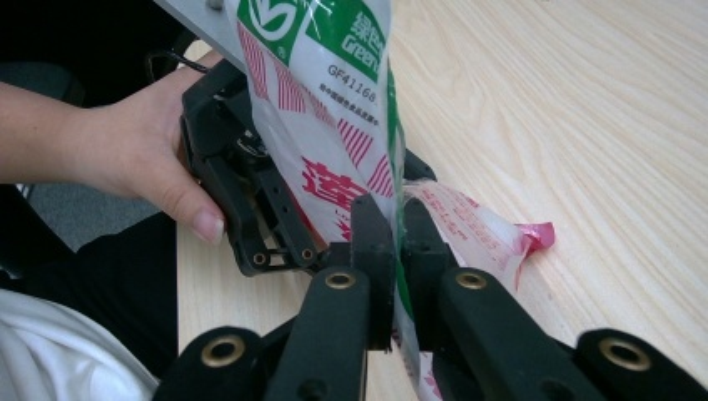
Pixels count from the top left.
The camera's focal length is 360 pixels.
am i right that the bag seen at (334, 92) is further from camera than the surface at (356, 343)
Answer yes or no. yes
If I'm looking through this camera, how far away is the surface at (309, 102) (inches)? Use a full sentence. The camera sees the surface at (309, 102) at a depth of 3.4 inches.
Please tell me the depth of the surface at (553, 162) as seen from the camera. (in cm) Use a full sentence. The surface at (553, 162) lies at roughly 24.8 centimeters from the camera.
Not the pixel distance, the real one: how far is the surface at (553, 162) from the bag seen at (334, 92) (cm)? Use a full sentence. The Euclidean distance from the surface at (553, 162) to the bag seen at (334, 92) measures 21.9 centimeters.
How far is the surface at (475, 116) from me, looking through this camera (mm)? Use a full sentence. The camera is separated from the surface at (475, 116) by 281 millimeters.
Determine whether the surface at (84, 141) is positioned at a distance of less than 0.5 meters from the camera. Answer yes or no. yes
